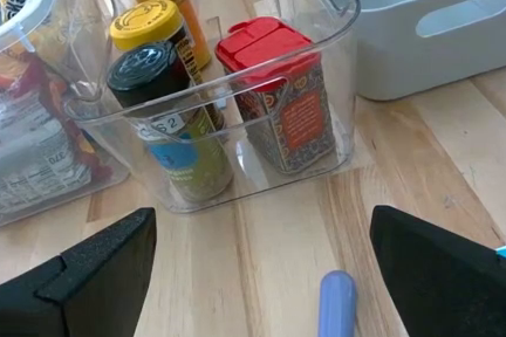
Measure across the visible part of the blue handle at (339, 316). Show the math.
True size ≈ 1.8 cm
Edge pixels: (319, 315), (355, 317)
Size in pixels = √((355 - 319)² + (317 - 315)²) = 36 px
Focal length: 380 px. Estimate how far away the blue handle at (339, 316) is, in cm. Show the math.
Depth = focal length × true size / size in pixels = 380 × 1.8 / 36 = 19.0 cm
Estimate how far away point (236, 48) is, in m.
0.245
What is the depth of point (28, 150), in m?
0.272
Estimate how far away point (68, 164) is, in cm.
29.1
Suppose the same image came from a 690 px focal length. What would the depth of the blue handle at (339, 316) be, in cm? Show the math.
Depth = focal length × true size / size in pixels = 690 × 1.8 / 36 = 34.5 cm
